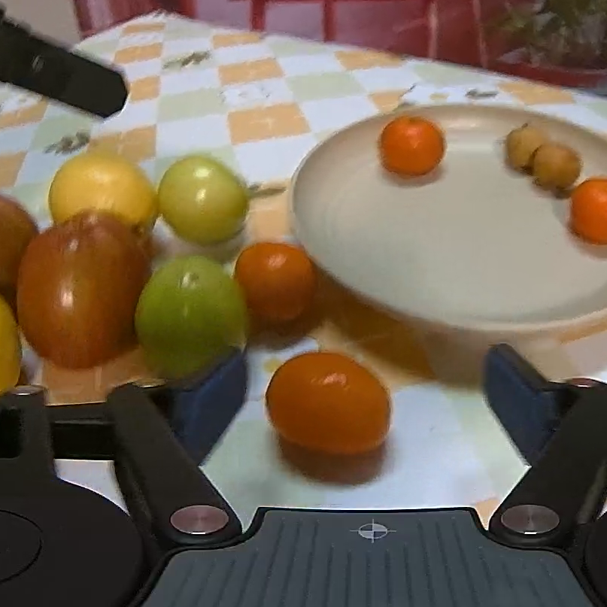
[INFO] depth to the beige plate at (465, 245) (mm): 274
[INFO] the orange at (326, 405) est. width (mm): 42
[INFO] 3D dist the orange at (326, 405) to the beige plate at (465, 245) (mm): 128
